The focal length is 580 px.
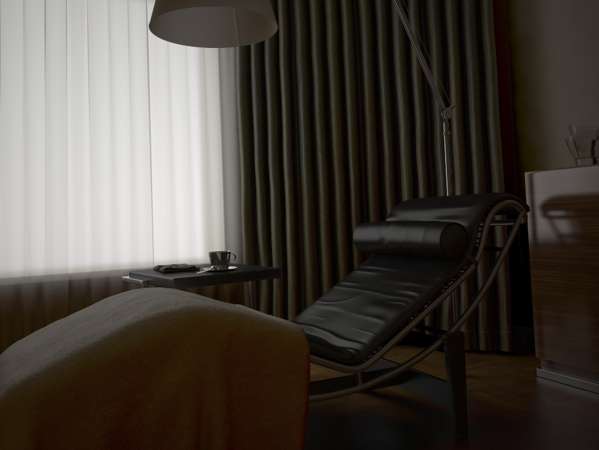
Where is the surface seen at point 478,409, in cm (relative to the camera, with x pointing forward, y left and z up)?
(221, -66, -68)

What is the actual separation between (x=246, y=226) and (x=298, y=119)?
709 millimetres

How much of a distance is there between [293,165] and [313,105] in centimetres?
38

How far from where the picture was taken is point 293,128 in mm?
3372

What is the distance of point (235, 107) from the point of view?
3555 millimetres

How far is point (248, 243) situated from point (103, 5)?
1.59 metres

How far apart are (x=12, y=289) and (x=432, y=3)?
8.83 ft

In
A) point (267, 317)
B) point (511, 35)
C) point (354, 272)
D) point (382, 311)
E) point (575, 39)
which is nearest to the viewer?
point (267, 317)

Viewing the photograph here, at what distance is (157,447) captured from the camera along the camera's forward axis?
149 cm

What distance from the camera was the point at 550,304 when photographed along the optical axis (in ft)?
8.19

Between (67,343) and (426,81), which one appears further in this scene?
(426,81)

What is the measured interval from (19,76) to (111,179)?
0.72 metres

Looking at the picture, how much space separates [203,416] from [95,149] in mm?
2072

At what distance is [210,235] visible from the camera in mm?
3449

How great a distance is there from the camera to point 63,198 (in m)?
3.10

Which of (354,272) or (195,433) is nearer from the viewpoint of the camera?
(195,433)

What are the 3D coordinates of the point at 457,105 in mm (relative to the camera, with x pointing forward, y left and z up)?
(3048, -839, 637)

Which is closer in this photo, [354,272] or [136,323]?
[136,323]

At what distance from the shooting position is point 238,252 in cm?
357

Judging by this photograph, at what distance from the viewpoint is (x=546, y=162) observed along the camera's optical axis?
2995 millimetres

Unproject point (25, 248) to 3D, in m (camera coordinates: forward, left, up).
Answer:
(3.01, 1.42, -0.12)

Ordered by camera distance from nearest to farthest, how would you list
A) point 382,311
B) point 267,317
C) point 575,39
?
1. point 267,317
2. point 382,311
3. point 575,39

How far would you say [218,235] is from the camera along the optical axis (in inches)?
139
